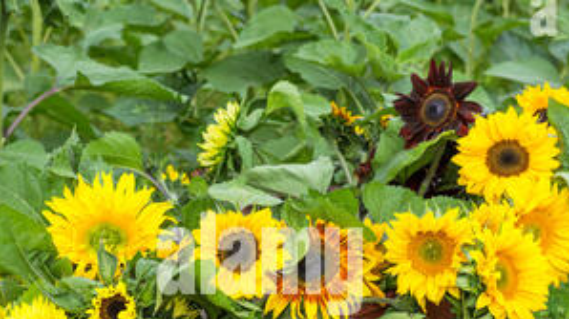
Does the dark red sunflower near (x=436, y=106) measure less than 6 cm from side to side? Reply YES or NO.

NO

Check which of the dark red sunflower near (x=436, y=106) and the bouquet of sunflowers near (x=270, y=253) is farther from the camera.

dark red sunflower

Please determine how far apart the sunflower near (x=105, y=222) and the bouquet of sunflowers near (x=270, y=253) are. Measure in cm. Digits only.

23

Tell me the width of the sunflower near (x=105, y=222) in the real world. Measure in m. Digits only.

0.15

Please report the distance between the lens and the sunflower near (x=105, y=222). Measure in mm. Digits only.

1975

